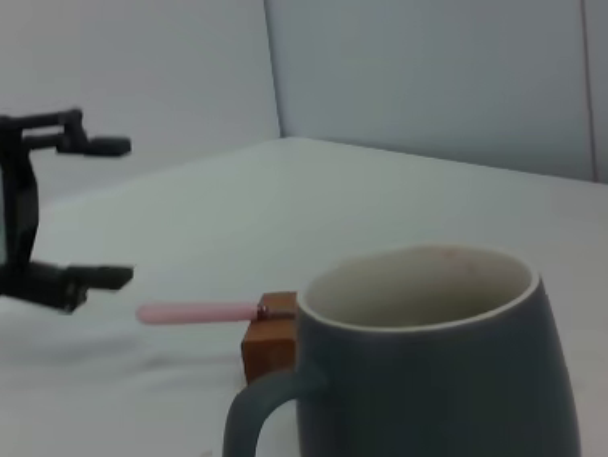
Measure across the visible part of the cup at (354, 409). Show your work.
Real size ≈ 10.9 cm
Endpoints: (230, 409), (573, 409)
Size in pixels = 573 - 230 = 343 px
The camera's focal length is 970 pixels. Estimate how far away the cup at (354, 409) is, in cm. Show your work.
Distance = focal length × real size / size in pixels = 970 × 10.9 / 343 = 30.8 cm
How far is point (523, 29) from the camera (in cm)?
75.0
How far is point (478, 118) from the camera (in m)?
0.811
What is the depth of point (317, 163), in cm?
90.2
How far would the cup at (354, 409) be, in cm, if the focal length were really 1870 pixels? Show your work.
Distance = focal length × real size / size in pixels = 1870 × 10.9 / 343 = 59.4 cm
